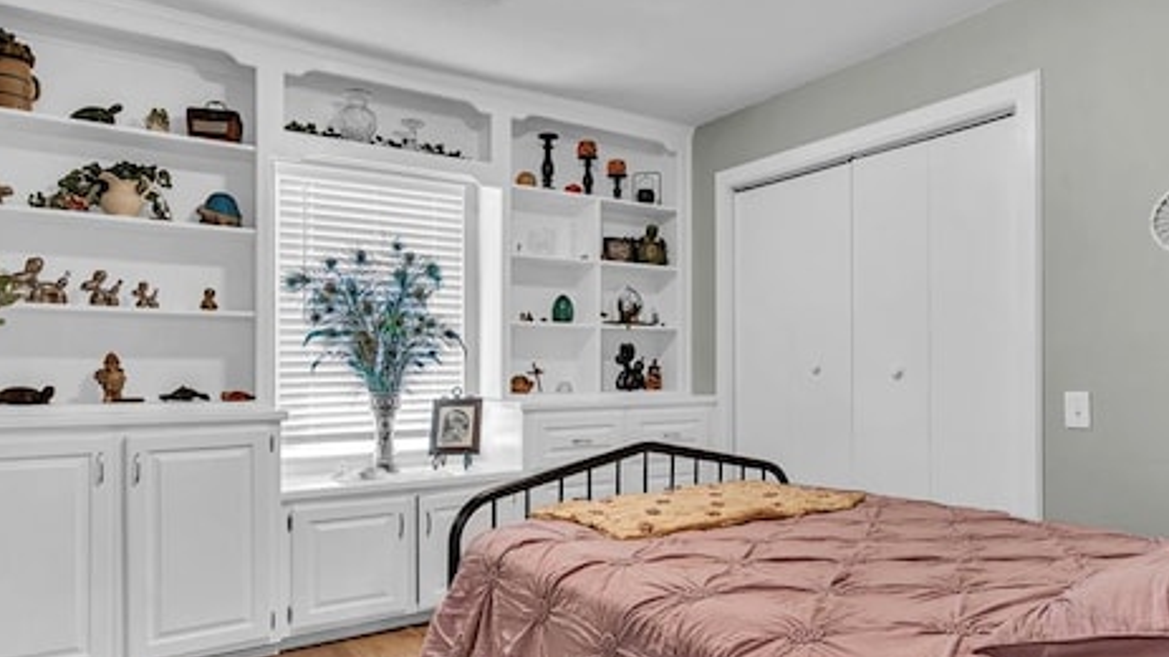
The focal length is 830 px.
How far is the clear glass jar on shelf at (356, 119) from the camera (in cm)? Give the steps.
Edges: (354, 89), (354, 141)
Physical size ≈ 23.9 cm
Apparent size = 141 - 89 = 52 px
Distance from the camera = focal length * physical size / apparent size = 830 * 23.9 / 52 = 381.5 cm
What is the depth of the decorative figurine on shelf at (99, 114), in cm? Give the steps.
Edges: (69, 116), (122, 111)
Physical size ≈ 20.8 cm
Apparent size = sqrt((122 - 69)^2 + (116 - 111)^2) = 53 px
Distance from the camera = focal length * physical size / apparent size = 830 * 20.8 / 53 = 325.7 cm
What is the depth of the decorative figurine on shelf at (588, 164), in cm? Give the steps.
Edges: (586, 139), (586, 194)
Physical size ≈ 29.9 cm
Apparent size = 194 - 139 = 55 px
Distance from the camera = focal length * physical size / apparent size = 830 * 29.9 / 55 = 451.2 cm
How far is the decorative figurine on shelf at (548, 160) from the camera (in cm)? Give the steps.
Edges: (548, 131), (548, 188)
Physical size ≈ 30.2 cm
Apparent size = 188 - 131 = 57 px
Distance from the camera = focal length * physical size / apparent size = 830 * 30.2 / 57 = 439.8 cm
